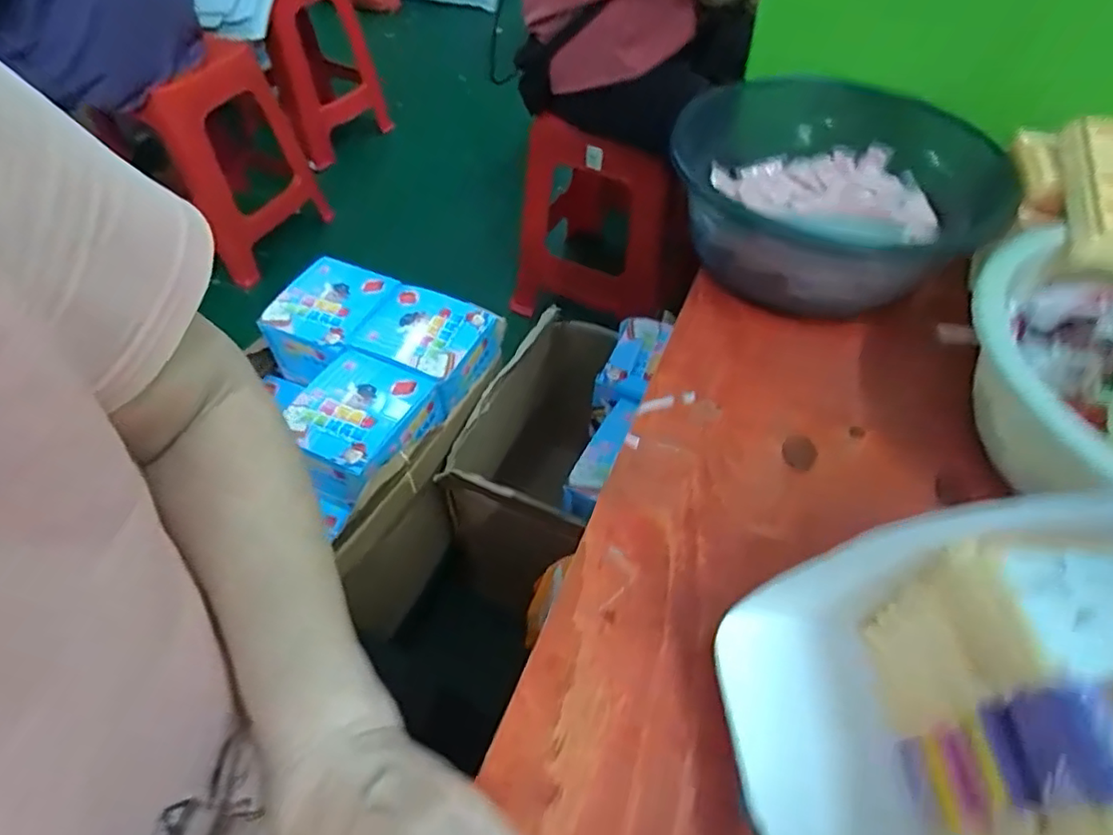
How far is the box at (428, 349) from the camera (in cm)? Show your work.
Edge pixels: (381, 301), (483, 375)
Real span: about 18.7 cm
Span in pixels = sqrt((483 - 381)^2 + (375 - 301)^2) = 126 px
Focal length: about 610 px
Depth = focal length * real span / span in pixels = 610 * 18.7 / 126 = 90.5 cm
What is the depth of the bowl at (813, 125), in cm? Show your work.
Edge pixels: (686, 196), (1020, 196)
Real span: about 29.3 cm
Span in pixels = 1020 - 686 = 334 px
Depth = focal length * real span / span in pixels = 610 * 29.3 / 334 = 53.5 cm
